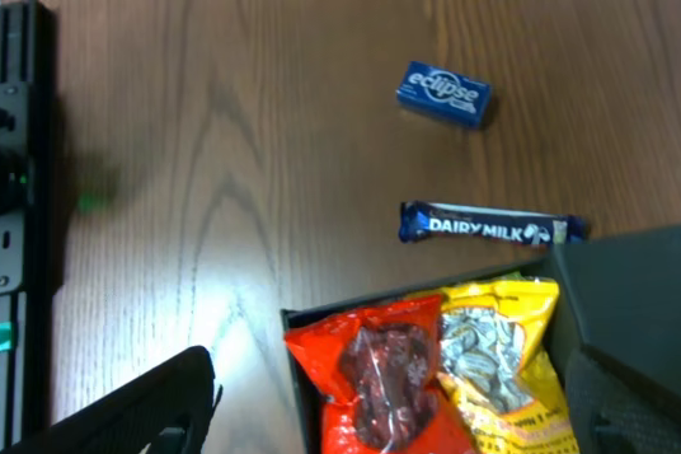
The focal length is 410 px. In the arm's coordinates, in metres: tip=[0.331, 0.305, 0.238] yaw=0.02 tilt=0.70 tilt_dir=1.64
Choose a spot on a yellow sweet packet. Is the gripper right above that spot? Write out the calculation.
Yellow sweet packet: at (498, 380)
Going straight down, the gripper lands at: (396, 356)
Error right in the picture ≈ 0.069 m
Error up in the picture ≈ -0.016 m
Picture right, in the arm's axes = (cos(yaw), sin(yaw)) = (cos(0.02), sin(0.02)) = (1.000, 0.020)
Picture up, in the arm's axes = (-sin(yaw), cos(yaw)) = (-0.020, 1.000)
Move = error right · picture right + error up · picture up = 0.069 · (1.000, 0.020) + (-0.016) · (-0.020, 1.000) = (0.069, -0.015) m
Goal = tip + move = (0.331, 0.305) + (0.069, -0.015) = (0.400, 0.290) m
Distance to move = √(0.069² + (-0.015)²) = 0.071 m
Lined up (within 0.02 m)? 0.071 ≥ 0.02, so no
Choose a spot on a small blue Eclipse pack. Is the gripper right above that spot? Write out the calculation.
Small blue Eclipse pack: at (440, 93)
Going straight down, the gripper lands at: (396, 356)
Error right in the picture ≈ 0.038 m
Error up in the picture ≈ 0.219 m
Picture right, in the arm's axes = (cos(yaw), sin(yaw)) = (cos(0.02), sin(0.02)) = (1.000, 0.020)
Picture up, in the arm's axes = (-sin(yaw), cos(yaw)) = (-0.020, 1.000)
Move = error right · picture right + error up · picture up = 0.038 · (1.000, 0.020) + 0.219 · (-0.020, 1.000) = (0.034, 0.220) m
Goal = tip + move = (0.331, 0.305) + (0.034, 0.220) = (0.365, 0.525) m
Distance to move = √(0.034² + 0.220²) = 0.223 m
Lined up (within 0.02 m)? 0.223 ≥ 0.02, so no
